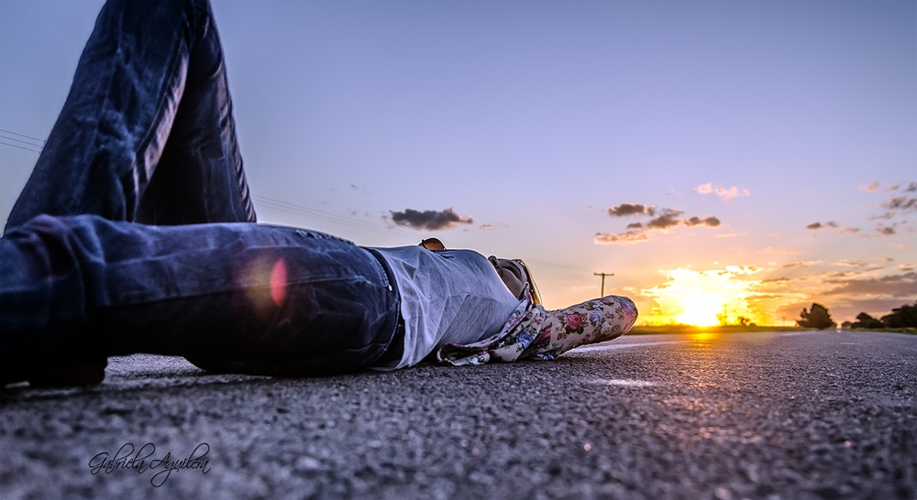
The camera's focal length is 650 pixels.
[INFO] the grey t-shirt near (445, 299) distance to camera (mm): 1925
